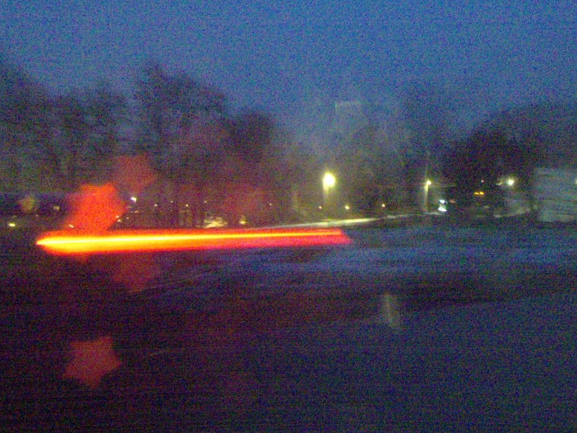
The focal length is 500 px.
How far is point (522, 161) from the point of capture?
42.3 m

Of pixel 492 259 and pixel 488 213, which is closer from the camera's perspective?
pixel 492 259

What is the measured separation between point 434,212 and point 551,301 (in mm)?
39786

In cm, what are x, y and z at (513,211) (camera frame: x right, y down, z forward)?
(2198, -42, 4722)

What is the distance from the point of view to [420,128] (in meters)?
42.8

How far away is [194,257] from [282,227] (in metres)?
0.71

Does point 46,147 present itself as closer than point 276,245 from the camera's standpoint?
No

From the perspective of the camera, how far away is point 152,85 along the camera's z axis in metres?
62.7

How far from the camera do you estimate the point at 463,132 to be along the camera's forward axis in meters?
44.6

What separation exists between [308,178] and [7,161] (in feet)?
124

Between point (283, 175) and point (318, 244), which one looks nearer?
point (318, 244)

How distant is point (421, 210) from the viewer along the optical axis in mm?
44065

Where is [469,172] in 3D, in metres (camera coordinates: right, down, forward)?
(17.15, -3.97, 46.05)

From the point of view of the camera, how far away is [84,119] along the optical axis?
176ft

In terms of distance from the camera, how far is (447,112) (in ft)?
141

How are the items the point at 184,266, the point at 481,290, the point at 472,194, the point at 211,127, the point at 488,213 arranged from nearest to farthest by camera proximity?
the point at 184,266, the point at 481,290, the point at 488,213, the point at 472,194, the point at 211,127

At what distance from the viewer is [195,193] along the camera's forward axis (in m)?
2.82

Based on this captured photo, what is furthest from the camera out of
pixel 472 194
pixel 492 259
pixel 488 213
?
pixel 472 194

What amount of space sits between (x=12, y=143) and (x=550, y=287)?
188ft

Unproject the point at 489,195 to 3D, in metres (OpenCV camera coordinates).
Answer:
(18.78, -1.89, 45.35)

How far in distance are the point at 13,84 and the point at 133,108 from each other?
11828 mm

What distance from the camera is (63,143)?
205 feet

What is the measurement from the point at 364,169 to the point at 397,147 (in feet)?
15.1
